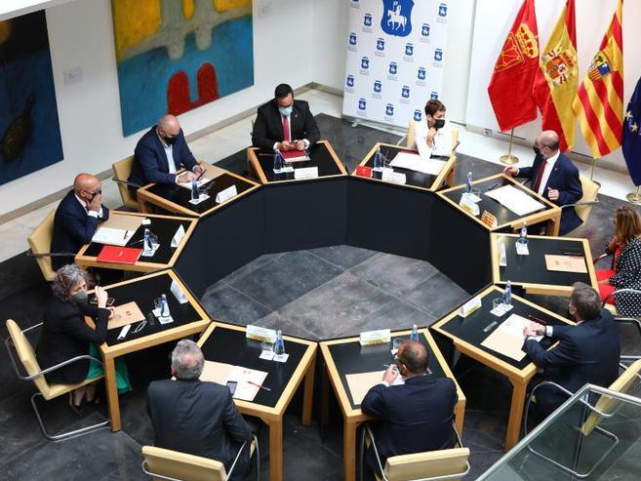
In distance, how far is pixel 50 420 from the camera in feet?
20.4

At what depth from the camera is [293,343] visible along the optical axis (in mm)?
5830

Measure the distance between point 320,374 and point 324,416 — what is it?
327mm

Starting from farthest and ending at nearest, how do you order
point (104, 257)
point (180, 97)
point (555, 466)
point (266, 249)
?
point (180, 97) > point (266, 249) > point (104, 257) > point (555, 466)

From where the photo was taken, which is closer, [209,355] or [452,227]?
[209,355]

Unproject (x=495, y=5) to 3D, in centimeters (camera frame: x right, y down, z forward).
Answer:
(200, -270, 992)

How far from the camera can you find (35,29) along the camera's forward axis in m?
8.13

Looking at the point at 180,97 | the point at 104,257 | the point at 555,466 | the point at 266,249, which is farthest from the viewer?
the point at 180,97

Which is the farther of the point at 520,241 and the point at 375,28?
the point at 375,28

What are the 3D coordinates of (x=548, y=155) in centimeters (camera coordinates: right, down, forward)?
(202, -75, 765)

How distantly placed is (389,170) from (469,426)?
2.72 metres

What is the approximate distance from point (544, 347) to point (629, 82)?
459 centimetres

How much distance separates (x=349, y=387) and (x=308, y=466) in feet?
2.51

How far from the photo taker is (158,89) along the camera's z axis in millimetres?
9656

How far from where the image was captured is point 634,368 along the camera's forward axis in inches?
217

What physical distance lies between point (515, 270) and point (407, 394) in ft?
6.89

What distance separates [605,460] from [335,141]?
5.90 m

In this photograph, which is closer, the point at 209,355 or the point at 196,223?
the point at 209,355

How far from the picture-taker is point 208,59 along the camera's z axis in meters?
10.1

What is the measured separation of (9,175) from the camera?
8.46 meters

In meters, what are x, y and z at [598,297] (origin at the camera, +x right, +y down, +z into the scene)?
(1.80, 0.37, 5.60)

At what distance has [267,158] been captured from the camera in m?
8.25

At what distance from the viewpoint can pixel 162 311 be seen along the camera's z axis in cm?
603
